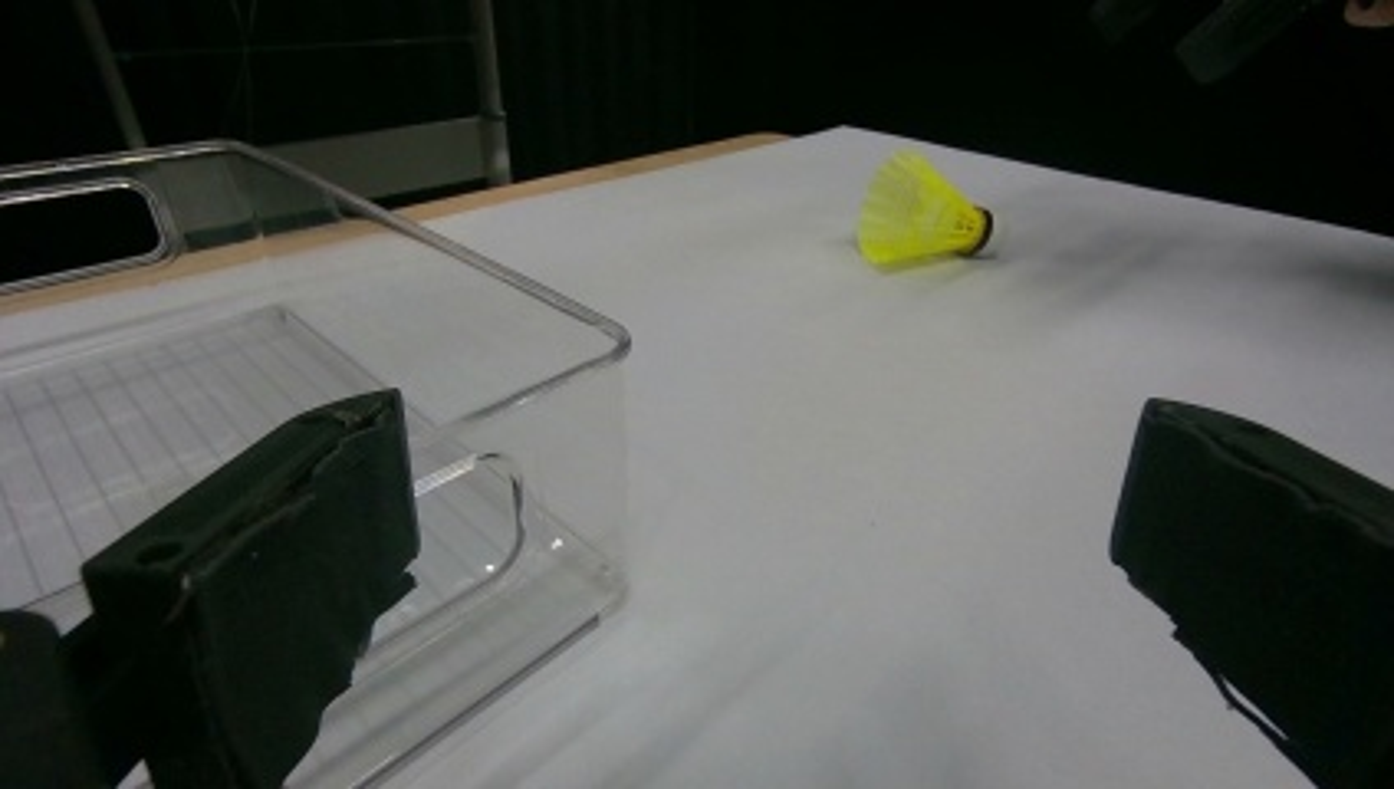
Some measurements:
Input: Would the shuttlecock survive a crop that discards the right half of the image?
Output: No
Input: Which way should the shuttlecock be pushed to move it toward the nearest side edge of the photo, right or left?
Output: Right
